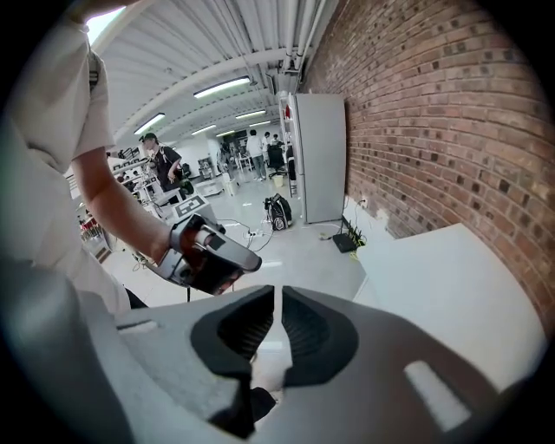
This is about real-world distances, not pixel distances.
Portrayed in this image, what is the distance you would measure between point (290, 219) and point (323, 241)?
19.97 inches

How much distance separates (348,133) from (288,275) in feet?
5.358

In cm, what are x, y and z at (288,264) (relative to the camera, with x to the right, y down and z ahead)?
(8.6, 42.0, 124.9)

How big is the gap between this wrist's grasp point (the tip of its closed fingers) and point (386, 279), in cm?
29.6

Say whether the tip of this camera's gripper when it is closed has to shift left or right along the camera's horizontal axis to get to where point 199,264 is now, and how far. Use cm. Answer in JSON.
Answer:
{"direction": "left", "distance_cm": 11.7}

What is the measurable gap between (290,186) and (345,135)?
64.06 inches

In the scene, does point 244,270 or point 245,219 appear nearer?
point 244,270

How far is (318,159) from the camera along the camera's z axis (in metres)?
1.296

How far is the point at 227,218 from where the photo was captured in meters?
2.317

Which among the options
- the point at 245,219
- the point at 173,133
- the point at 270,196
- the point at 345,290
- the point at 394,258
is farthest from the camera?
the point at 173,133

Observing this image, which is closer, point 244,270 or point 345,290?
point 244,270

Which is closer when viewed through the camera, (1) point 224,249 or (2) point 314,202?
(1) point 224,249

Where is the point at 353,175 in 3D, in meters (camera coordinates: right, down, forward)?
(0.840, -0.528, 1.319)

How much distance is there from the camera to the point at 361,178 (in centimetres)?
116.6

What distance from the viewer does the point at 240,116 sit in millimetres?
4234

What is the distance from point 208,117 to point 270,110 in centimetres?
246.2

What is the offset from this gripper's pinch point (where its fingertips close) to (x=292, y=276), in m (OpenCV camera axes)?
(0.125, 0.440, 1.014)

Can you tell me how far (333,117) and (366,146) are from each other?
45.9cm

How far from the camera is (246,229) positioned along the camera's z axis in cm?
189.2

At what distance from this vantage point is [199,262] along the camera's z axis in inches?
7.02

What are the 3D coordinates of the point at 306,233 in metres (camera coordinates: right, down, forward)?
(0.337, 0.149, 1.602)

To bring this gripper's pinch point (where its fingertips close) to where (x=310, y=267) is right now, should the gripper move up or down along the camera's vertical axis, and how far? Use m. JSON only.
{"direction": "down", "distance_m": 0.380}

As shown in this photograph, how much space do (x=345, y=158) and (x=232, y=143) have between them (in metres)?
4.867

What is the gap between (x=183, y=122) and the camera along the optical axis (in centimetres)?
367.9

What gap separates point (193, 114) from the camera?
3.466 m

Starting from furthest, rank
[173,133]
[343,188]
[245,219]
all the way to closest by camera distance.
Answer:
[173,133] → [245,219] → [343,188]

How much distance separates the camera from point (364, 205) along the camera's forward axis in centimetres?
118.5
